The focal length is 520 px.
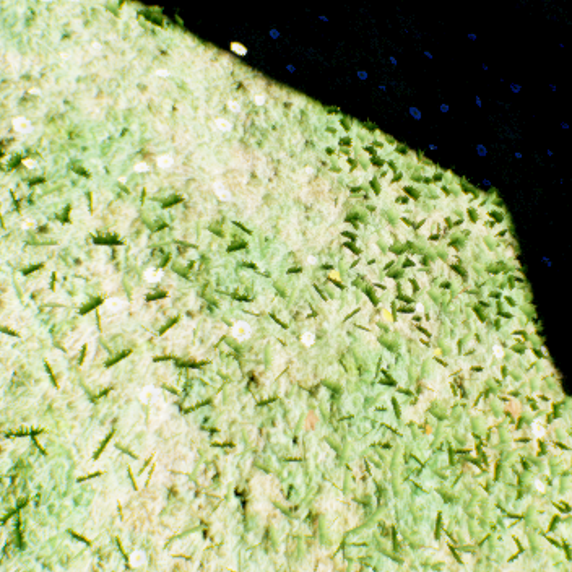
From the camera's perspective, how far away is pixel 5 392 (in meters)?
2.16

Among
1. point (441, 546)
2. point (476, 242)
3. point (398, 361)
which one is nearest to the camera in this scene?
point (441, 546)

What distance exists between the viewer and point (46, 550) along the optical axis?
2.01 meters

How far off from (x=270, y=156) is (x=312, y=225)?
47 centimetres

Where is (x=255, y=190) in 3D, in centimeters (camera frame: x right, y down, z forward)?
(-14, -51, 283)

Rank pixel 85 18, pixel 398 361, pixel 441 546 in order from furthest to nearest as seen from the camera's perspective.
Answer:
pixel 85 18, pixel 398 361, pixel 441 546

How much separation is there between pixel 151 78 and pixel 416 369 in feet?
6.86

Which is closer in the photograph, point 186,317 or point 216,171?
point 186,317

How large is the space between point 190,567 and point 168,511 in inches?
8.8

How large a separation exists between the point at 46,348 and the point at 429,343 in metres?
1.77

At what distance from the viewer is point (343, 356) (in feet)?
8.44

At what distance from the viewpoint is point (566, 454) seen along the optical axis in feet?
8.97

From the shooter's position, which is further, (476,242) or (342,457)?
(476,242)

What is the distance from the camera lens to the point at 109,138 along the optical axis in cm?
269

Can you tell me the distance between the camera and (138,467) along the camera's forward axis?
2171 millimetres

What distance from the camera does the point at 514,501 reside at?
251 centimetres

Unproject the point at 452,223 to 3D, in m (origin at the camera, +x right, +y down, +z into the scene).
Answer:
(1.05, -0.39, 3.12)

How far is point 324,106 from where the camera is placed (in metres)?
3.34

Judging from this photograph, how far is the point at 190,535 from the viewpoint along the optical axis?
2.13 m

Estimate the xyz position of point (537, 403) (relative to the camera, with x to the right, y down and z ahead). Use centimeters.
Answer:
(145, 68, 282)

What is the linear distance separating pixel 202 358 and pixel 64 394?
53cm

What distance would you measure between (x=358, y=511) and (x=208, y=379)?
88cm

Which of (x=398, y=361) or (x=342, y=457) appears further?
(x=398, y=361)
